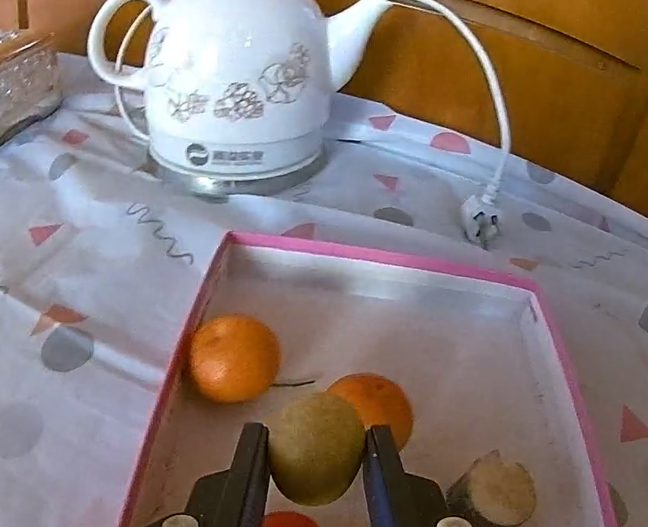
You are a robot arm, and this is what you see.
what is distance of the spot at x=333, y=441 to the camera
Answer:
10.6 centimetres.
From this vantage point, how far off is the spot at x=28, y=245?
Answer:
27.1 centimetres.
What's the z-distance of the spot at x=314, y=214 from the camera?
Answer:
30.9 centimetres.
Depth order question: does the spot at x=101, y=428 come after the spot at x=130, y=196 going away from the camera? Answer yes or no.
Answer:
No.
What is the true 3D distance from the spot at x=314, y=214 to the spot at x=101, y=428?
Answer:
18.9 centimetres.
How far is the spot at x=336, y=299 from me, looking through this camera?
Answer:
26.3 centimetres.
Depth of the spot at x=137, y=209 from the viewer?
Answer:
30.0 centimetres.
